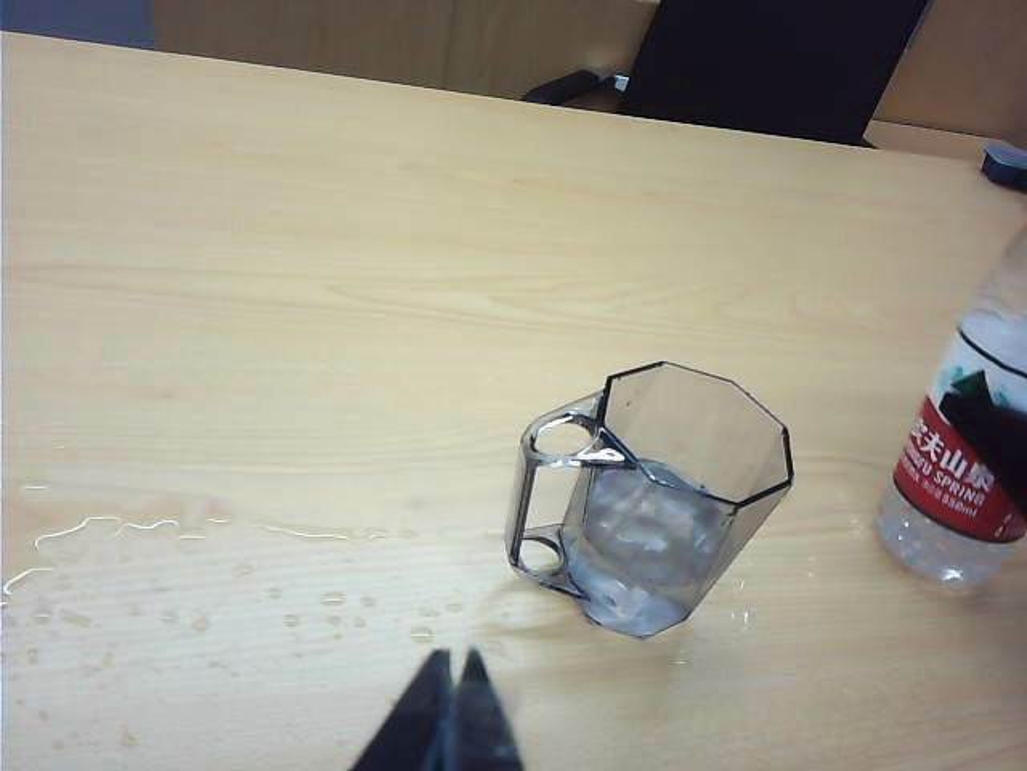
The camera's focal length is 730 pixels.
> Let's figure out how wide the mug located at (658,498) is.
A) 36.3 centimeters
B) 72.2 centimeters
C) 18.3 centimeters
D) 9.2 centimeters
D)
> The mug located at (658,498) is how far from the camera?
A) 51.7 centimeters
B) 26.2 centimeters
B)
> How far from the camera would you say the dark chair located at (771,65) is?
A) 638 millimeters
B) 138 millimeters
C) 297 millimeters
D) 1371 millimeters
D)
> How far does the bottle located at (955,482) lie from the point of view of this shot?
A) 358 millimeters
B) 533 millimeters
A)
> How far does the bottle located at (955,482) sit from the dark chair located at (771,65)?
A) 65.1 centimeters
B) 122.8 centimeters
B)
